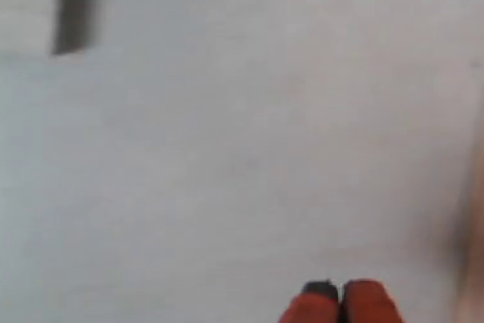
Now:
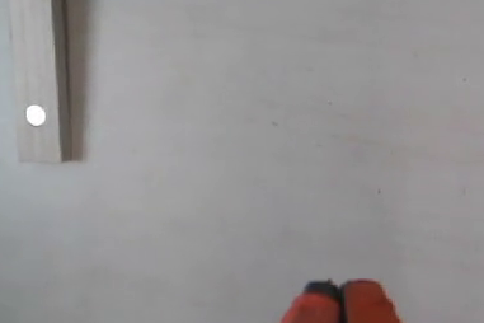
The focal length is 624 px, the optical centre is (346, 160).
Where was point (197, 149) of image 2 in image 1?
[361, 133]
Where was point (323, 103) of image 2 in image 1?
out of view
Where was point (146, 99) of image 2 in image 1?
[258, 77]
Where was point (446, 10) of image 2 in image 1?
out of view
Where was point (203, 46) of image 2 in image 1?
out of view
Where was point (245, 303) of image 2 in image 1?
out of view
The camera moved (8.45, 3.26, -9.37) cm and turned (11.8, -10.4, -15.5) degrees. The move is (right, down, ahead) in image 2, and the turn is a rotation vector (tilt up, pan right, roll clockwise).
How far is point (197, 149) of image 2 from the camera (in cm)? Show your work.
In image 1: (361, 133)
Lens distortion: small
Corrected for the turn = (361, 133) rotated by (-11.8, 10.4, 15.5) degrees = (465, 283)
Parallax in x = 465 - 197 = 268 px
Pixels from centre = 465 - 346 = 119 px
Depth = (focal length * move right - pixels from centre * move ahead) / parallax = (624 * 8.45 - 119 * (-9.37)) / 268 = (5272.8 - (-1115.03)) / 268 = 6387.83 / 268 = 23.8 cm
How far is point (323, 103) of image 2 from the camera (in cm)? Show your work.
In image 1: out of view, so can't triangulate
Depth ~ 23.0 cm
